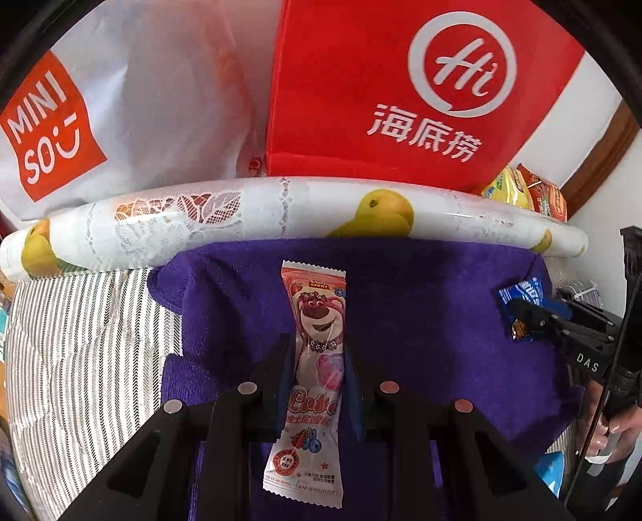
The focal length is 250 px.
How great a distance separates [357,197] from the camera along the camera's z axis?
0.134 meters

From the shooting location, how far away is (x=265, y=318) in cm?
14.3

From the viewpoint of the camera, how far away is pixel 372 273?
0.546 feet

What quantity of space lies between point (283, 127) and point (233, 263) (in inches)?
3.65

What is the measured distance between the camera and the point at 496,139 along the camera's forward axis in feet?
0.458

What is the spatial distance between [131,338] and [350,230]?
0.162 metres

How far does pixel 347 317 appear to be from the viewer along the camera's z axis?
0.529 feet

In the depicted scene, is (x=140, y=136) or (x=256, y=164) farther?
(x=256, y=164)

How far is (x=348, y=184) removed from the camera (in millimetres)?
135

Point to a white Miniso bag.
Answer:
(100, 104)

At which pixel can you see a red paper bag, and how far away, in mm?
[401, 92], 114 mm

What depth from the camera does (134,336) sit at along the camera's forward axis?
0.131 m

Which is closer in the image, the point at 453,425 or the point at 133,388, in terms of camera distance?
the point at 453,425

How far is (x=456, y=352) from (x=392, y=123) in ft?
0.576

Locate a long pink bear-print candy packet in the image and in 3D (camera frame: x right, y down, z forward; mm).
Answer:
(315,321), at (-1, 20, 112)

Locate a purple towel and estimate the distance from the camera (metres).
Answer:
(421, 305), 0.177 metres

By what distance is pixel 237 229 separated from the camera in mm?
125

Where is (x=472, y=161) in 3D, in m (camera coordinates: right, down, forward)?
(0.133, -0.101, 0.164)

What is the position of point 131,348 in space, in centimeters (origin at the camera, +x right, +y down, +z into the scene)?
(-12.4, 4.7, 12.6)

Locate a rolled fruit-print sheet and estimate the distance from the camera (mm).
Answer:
[281,209], 126 mm

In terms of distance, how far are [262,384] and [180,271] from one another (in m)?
0.081

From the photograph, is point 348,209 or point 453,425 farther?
point 348,209
